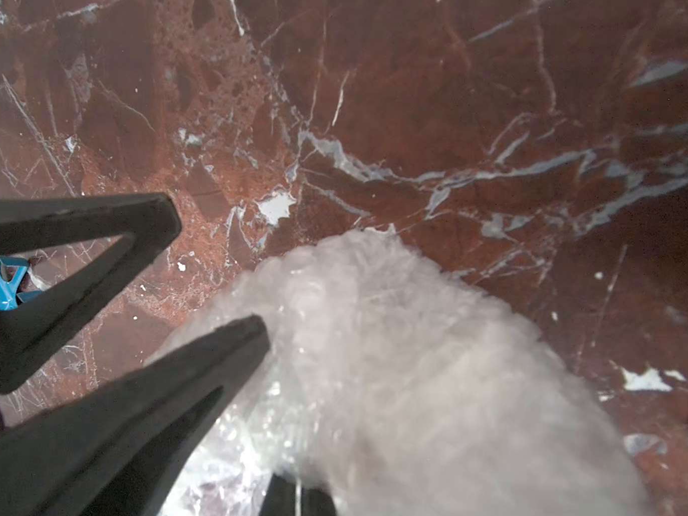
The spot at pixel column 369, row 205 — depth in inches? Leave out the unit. 6.1
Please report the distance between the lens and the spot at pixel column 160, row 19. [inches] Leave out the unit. 6.9
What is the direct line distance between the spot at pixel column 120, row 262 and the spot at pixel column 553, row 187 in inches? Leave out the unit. 5.8
